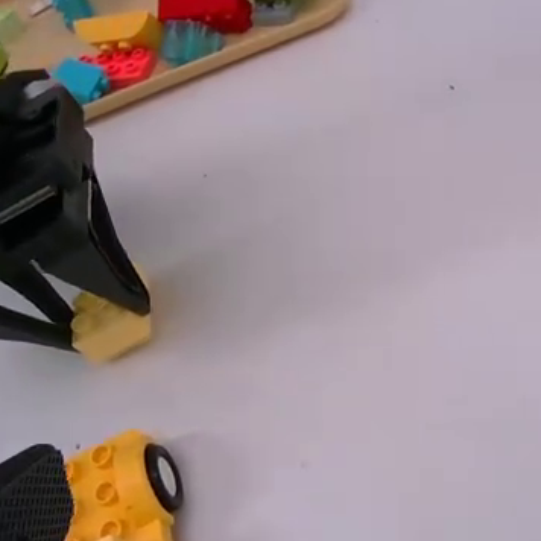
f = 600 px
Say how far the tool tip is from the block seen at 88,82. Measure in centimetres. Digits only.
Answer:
40.4
